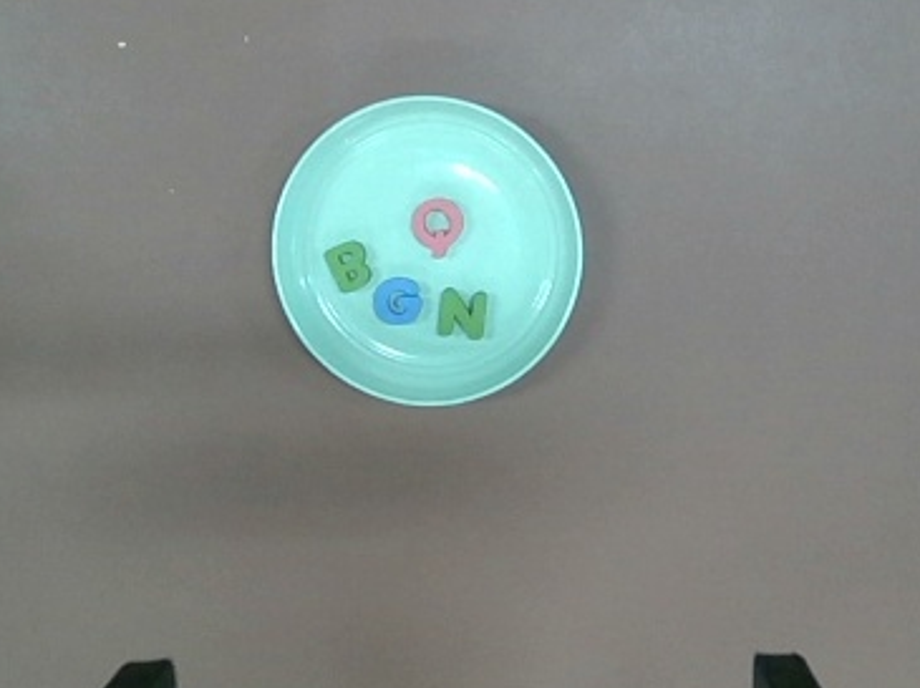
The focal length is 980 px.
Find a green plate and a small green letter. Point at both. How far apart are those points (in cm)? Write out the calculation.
Green plate: pixel (427, 228), depth ≈ 64.0 cm
Small green letter: pixel (460, 313), depth ≈ 64.7 cm
Offset across the image ≈ 6.0 cm
Depth offset = 64.7 - 64.0 = 0.7 cm
Straight-line distance = √(offset across the image² + depth offset²) = √(6.0² + 0.7²) = 6.0 cm
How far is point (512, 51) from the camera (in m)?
0.624
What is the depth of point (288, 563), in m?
0.681
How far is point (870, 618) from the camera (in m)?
0.682
